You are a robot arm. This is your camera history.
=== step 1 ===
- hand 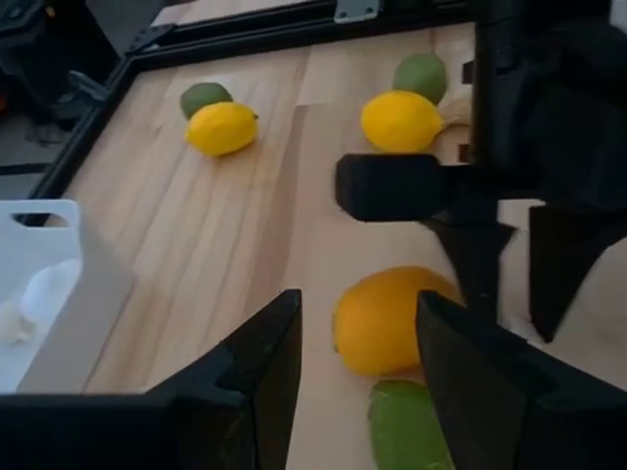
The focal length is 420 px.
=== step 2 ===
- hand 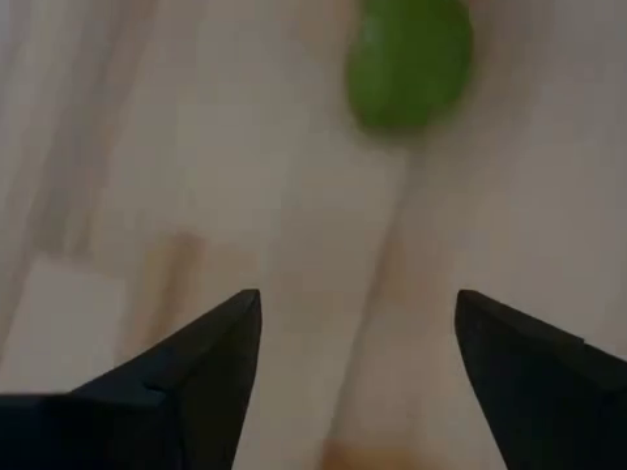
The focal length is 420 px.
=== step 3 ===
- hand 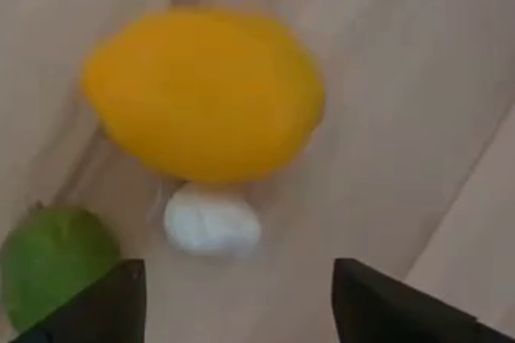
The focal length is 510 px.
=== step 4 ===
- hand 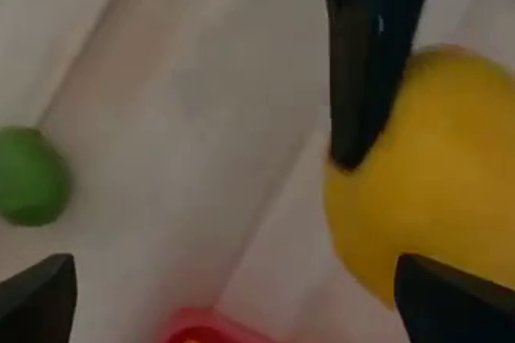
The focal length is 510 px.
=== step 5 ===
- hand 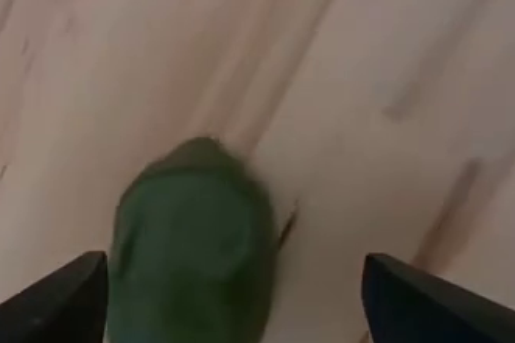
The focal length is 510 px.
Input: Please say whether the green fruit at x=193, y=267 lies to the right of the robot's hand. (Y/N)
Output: N
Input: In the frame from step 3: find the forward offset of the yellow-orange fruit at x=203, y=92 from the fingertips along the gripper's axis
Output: About 5.8 cm
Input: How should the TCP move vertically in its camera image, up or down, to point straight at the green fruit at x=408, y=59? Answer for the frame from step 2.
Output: Up
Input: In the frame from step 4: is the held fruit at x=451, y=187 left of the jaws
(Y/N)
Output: N
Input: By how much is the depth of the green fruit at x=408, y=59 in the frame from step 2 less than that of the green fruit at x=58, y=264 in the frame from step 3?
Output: 3.3 cm
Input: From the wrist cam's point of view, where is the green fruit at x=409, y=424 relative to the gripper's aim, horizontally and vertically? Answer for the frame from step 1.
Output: Right: 3.1 cm, then down: 10.2 cm
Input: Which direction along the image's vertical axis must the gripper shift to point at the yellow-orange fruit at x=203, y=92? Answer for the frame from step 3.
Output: Up
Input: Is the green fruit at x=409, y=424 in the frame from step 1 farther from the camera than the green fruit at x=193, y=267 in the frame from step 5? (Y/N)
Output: Y
